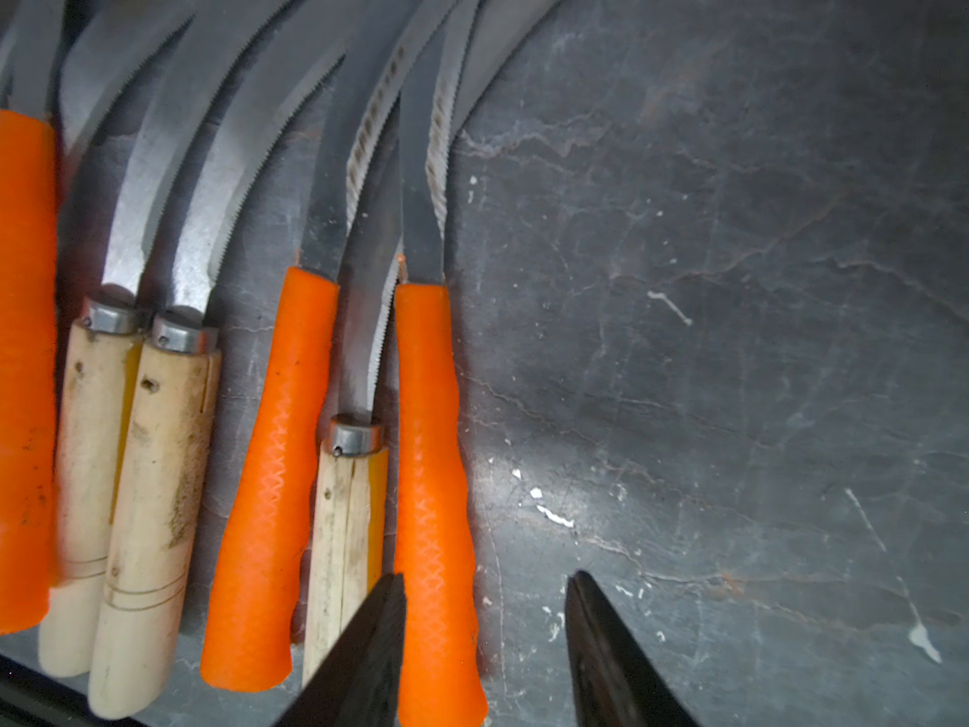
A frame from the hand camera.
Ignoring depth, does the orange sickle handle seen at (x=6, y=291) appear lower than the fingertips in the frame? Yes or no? No
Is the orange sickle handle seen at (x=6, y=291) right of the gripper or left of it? Left
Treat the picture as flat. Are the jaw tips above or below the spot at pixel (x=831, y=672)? Above
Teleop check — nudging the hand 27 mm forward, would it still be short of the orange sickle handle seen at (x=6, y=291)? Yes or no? Yes
